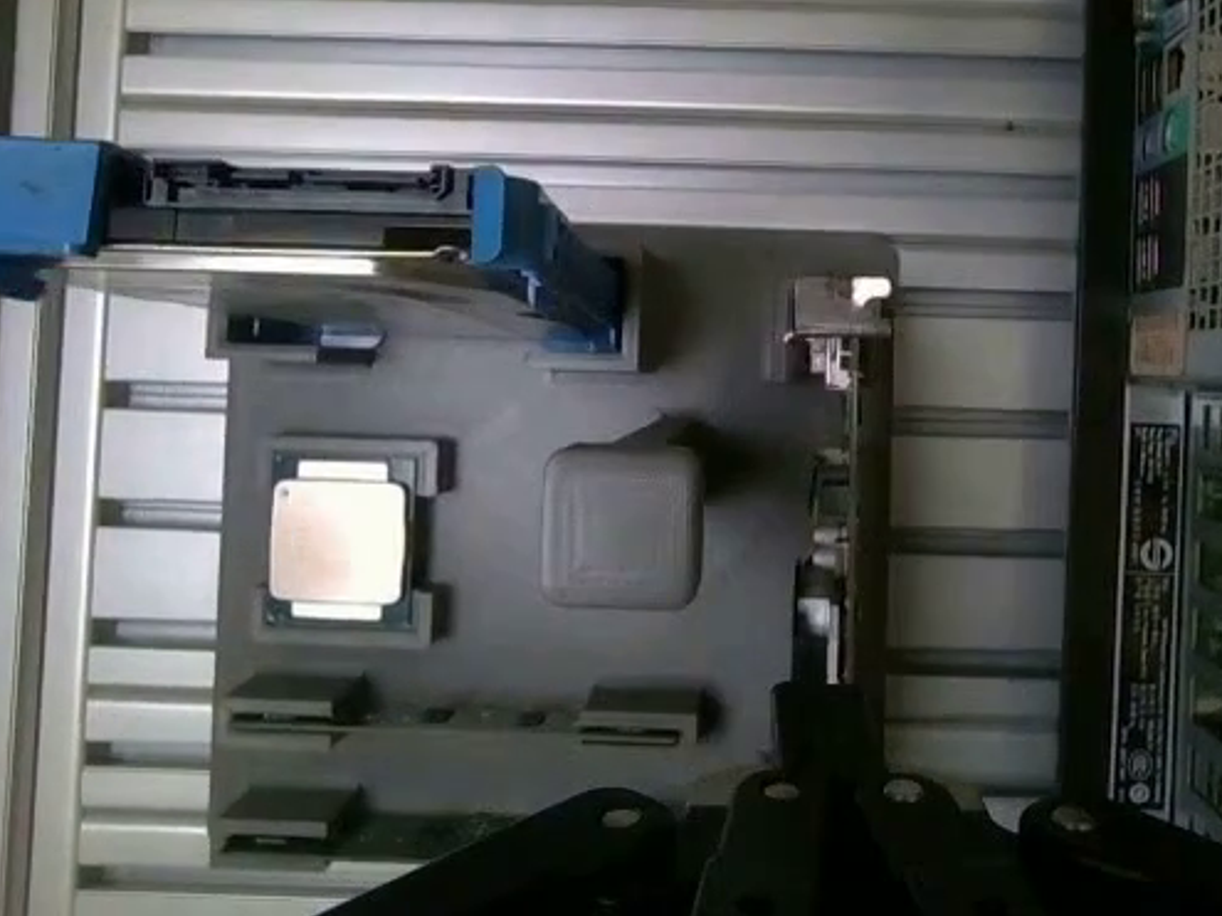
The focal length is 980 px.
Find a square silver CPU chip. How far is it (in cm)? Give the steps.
Pixel: (336, 532)
Edges: (339, 480), (339, 618)
Span in the image = 618 - 480 = 138 px
Actual span: about 4.3 cm
Depth = focal length * actual span / span in the image = 980 * 4.3 / 138 = 30.5 cm
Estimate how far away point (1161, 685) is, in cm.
30.1
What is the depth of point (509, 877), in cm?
8.8
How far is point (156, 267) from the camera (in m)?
0.170
